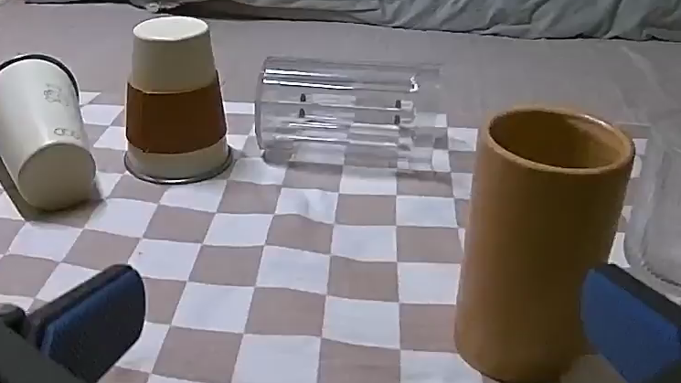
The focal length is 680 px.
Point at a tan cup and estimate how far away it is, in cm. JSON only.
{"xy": [549, 183], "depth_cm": 26.4}
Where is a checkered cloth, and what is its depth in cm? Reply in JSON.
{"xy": [301, 290], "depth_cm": 36.7}
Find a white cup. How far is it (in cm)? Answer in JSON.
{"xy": [26, 96], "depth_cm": 43.3}
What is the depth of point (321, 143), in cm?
54.1
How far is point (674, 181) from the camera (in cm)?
28.7
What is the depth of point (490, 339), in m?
0.304
